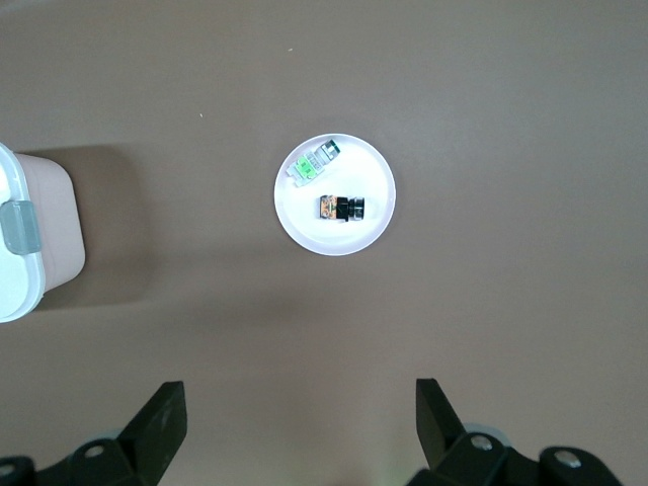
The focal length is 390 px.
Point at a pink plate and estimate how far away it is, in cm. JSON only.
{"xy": [345, 239], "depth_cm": 62.0}
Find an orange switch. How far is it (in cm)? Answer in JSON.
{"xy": [343, 210], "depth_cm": 60.0}
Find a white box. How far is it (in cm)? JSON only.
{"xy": [22, 273], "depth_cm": 48.4}
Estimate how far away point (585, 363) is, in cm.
64.3
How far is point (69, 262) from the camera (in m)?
0.581
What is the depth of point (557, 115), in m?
0.587
